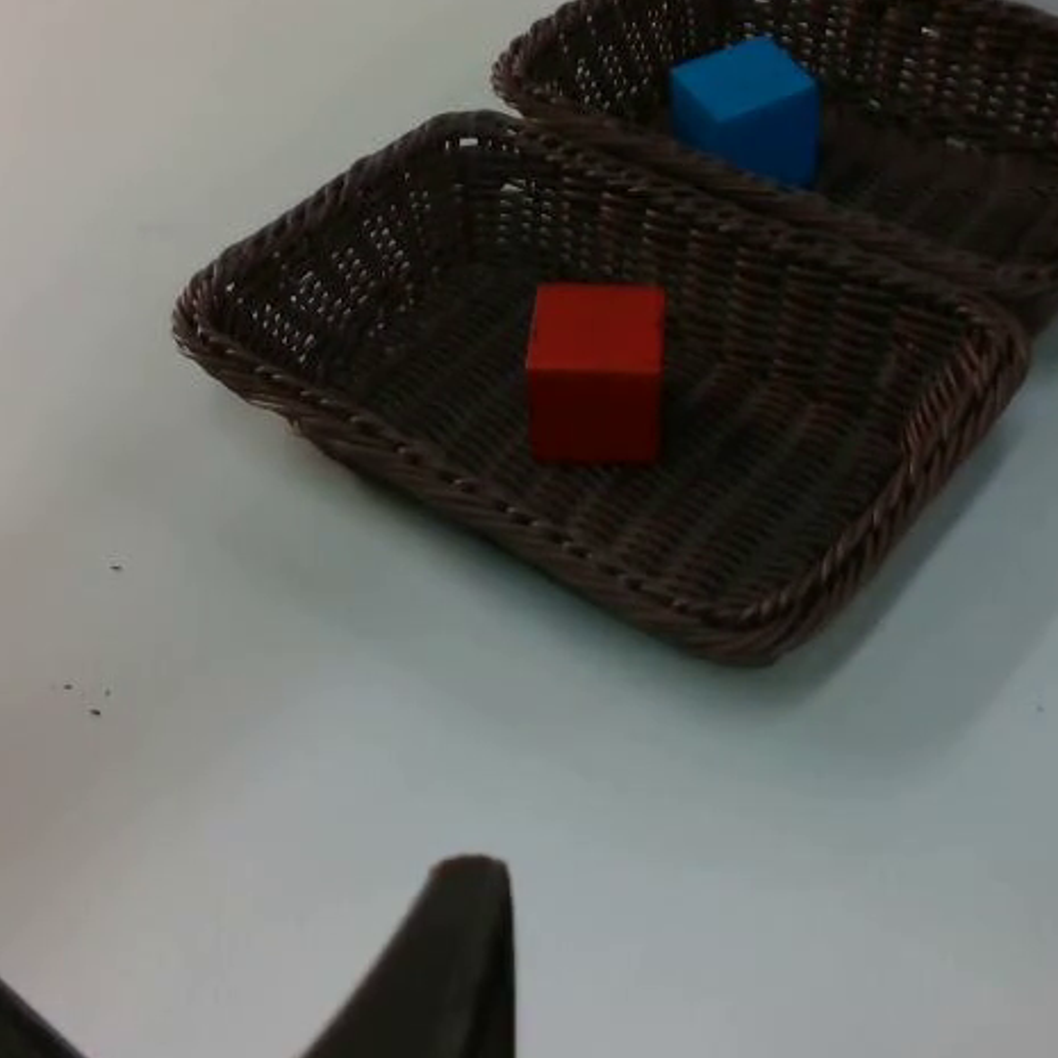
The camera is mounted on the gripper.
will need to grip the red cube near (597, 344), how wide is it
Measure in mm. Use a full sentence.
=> The width of the red cube near (597, 344) is 48mm.
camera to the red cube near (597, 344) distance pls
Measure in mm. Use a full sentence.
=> From the look of it, the red cube near (597, 344) is 512mm from the camera.
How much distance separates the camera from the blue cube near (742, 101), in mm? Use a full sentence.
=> The range from the camera to the blue cube near (742, 101) is 607mm.
